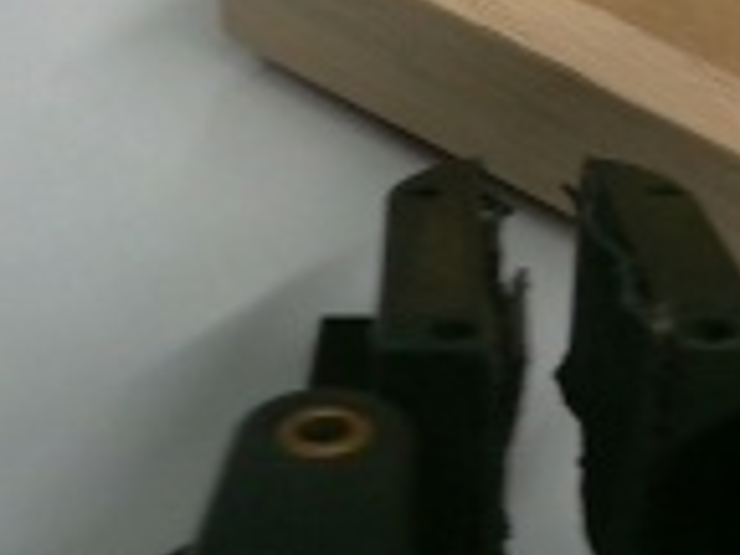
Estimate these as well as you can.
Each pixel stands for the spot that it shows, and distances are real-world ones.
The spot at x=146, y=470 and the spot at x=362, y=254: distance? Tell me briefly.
Best guess: 3.4 cm.
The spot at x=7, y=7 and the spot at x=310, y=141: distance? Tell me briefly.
Best guess: 4.4 cm.
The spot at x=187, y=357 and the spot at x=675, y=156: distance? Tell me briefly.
Best guess: 5.8 cm.
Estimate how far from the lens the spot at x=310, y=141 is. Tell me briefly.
It's roughly 13.9 cm from the lens.
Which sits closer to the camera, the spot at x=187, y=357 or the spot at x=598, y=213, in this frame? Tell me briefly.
The spot at x=598, y=213 is closest.
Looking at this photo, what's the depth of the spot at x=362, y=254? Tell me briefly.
The depth is 13.2 cm.
